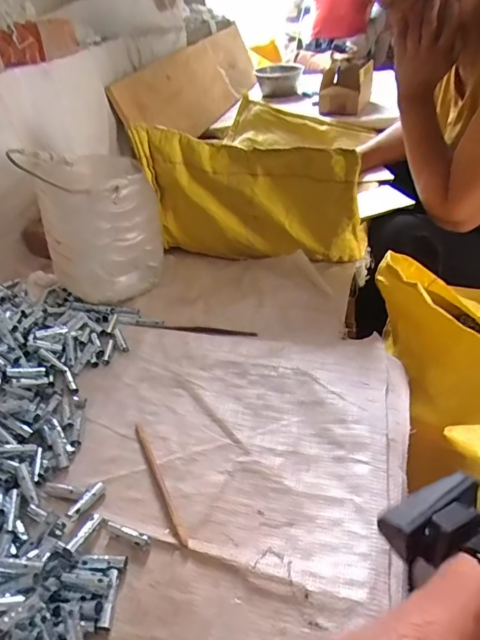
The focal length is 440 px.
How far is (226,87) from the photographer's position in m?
1.117

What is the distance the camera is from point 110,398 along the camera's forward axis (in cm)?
48.8

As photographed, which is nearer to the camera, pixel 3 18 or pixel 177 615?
pixel 177 615

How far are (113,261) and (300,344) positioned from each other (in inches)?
10.98

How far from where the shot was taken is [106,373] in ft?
1.695

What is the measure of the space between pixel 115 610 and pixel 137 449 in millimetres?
140

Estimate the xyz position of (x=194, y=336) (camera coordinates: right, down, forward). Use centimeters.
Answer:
(-5.8, 2.1, 55.4)

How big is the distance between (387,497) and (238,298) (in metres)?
0.324

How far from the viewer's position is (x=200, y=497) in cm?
38.9

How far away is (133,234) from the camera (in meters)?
0.601

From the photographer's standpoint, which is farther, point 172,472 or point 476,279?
point 476,279

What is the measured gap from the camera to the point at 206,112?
105.8 cm

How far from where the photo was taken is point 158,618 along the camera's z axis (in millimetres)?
318

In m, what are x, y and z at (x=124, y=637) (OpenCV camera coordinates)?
(-0.082, 0.225, 0.311)

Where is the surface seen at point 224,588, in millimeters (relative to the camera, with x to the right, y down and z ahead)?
(-12, 201, 328)

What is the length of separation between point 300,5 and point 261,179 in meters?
1.631

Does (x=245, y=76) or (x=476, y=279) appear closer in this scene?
(x=476, y=279)

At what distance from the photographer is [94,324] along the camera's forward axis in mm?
576

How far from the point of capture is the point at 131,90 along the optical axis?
83.0 cm

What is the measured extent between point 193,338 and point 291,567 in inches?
11.45

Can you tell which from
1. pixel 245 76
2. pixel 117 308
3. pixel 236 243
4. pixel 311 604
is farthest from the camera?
pixel 245 76

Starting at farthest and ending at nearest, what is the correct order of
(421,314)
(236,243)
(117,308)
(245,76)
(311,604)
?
1. (245,76)
2. (236,243)
3. (117,308)
4. (421,314)
5. (311,604)

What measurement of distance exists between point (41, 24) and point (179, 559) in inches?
28.38
